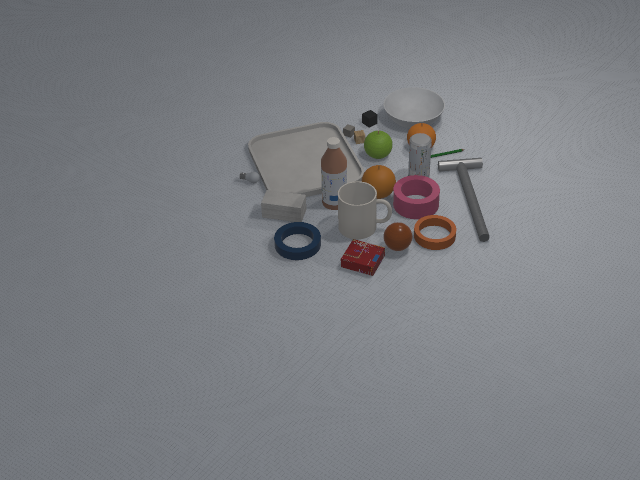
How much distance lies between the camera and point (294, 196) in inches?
97.33

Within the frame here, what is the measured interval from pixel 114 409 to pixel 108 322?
9.75 inches

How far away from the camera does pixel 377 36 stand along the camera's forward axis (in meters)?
3.12

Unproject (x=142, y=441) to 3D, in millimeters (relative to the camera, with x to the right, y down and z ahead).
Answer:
(-344, 390, 1991)

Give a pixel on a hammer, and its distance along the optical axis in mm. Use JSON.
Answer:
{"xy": [468, 190], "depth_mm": 2508}

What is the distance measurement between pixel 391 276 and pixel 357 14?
1199 mm

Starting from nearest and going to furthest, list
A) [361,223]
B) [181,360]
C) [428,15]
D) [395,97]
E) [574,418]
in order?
[574,418] < [181,360] < [361,223] < [395,97] < [428,15]

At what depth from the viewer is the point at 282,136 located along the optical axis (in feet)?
8.97

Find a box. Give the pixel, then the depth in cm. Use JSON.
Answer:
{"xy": [362, 257], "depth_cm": 233.1}

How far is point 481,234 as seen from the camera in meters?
2.39

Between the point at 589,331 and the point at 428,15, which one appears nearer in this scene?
the point at 589,331

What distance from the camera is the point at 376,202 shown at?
7.836ft

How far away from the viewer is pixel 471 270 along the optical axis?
2.33m

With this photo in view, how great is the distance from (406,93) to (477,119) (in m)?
0.21

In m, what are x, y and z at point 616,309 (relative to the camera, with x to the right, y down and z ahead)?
(0.642, 0.150, 2.225)

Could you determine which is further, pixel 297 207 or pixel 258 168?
pixel 258 168

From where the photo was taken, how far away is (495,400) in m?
2.04

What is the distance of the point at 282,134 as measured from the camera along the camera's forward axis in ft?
8.98

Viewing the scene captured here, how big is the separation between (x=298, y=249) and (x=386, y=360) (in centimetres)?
37.5
